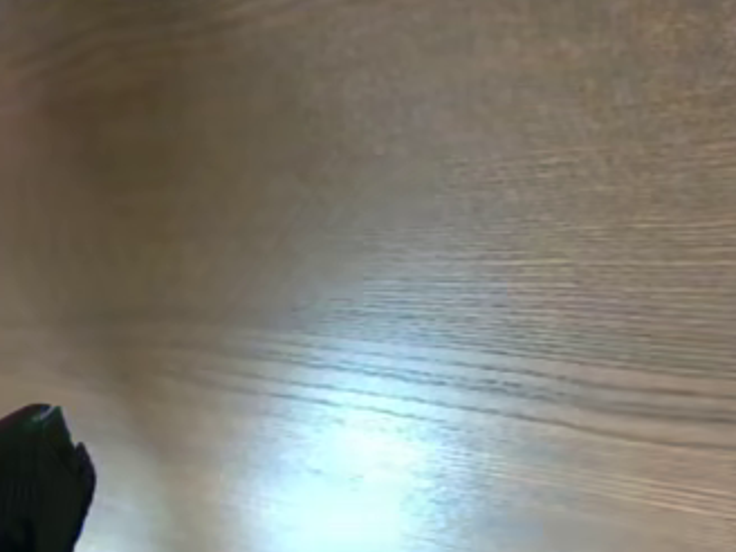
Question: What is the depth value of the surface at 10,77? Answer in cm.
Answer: ~41.6 cm

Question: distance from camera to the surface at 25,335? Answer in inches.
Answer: ~20.4 in

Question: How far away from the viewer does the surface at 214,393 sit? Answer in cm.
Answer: ~40.9 cm

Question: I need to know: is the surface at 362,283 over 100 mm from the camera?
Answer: yes

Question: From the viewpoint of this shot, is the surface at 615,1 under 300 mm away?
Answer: yes

